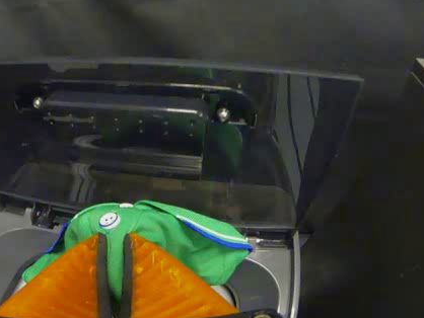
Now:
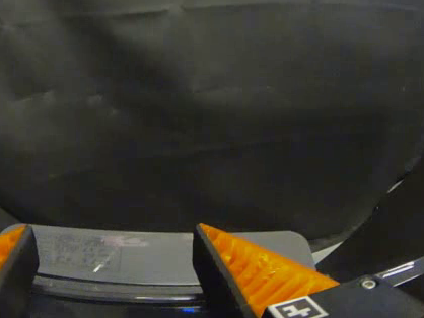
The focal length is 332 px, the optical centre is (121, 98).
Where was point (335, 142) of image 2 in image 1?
[348, 125]
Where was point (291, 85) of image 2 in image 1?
[302, 65]
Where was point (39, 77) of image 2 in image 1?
[69, 48]
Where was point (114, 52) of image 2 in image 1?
[136, 27]
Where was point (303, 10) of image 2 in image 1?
out of view
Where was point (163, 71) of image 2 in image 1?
[180, 46]
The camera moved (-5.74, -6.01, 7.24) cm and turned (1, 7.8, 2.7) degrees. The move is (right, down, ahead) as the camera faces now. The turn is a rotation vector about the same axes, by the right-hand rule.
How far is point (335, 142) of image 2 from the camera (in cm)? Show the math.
Same point in image 1: (348, 125)
Lens distortion: too large to triangulate
Depth ≈ 73.2 cm
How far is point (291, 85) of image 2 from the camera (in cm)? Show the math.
Same point in image 1: (302, 65)
Lens distortion: too large to triangulate
Depth ≈ 66.9 cm
